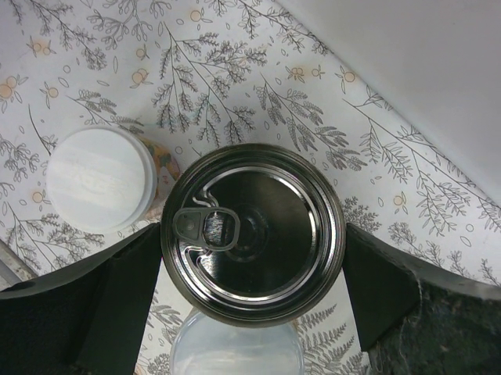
What would you say the width of the can located at column 253, row 222 is? Round it.
=> 8 cm
Any idea how far the can located at column 253, row 222 is from the small jar located at column 112, row 177? Round it.
=> 9 cm
Which object has the greater depth, the can located at column 253, row 222 or the small jar located at column 112, row 177?
=> The small jar
